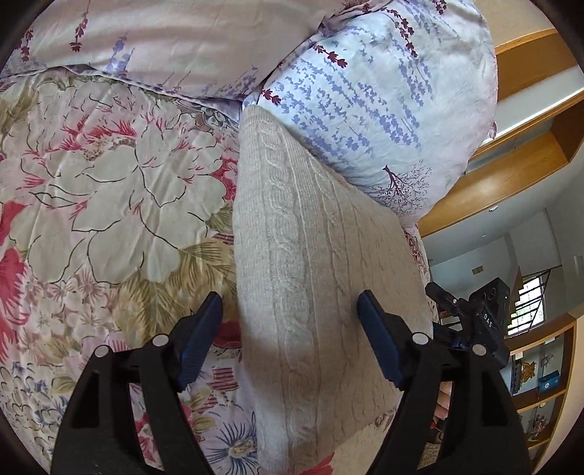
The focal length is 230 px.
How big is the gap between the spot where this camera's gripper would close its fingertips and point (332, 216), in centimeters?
5.4

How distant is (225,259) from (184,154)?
7.6 cm

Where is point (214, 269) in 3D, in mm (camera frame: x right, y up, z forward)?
(-44, -18, 124)

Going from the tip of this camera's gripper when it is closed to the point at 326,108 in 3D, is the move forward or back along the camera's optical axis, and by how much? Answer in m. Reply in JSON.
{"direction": "forward", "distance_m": 0.042}

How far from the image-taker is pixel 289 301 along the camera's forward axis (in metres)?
0.098

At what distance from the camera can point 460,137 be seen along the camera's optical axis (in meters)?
0.233

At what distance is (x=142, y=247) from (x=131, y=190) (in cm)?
3.3

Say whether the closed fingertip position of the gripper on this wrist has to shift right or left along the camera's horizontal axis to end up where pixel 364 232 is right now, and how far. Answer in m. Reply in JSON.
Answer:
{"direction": "right", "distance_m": 0.053}

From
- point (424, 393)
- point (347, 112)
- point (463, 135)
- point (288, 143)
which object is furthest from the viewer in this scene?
point (463, 135)

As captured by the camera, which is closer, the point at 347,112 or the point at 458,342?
the point at 347,112

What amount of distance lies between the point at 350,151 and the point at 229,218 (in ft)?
0.468

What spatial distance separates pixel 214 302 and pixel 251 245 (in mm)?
34

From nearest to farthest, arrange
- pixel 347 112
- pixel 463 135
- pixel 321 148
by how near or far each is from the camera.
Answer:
pixel 347 112, pixel 321 148, pixel 463 135

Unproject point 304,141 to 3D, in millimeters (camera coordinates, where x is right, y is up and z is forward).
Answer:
(13, 92, 200)

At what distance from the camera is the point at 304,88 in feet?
0.529

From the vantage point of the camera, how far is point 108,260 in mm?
79

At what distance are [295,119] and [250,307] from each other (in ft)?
0.521

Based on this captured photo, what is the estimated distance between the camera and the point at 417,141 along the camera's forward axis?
21.7cm

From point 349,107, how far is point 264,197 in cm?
13.2

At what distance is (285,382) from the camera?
8.5cm

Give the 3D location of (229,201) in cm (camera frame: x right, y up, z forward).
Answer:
(-4.2, 2.5, 14.8)

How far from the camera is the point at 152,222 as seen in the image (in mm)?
103

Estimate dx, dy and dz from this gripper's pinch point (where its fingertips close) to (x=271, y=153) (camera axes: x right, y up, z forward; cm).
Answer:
(-1.2, 8.8, 0.1)

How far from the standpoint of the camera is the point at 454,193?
127.0cm

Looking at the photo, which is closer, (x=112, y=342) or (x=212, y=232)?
(x=112, y=342)

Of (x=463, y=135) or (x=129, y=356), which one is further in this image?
(x=463, y=135)

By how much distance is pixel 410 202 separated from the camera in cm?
30.0
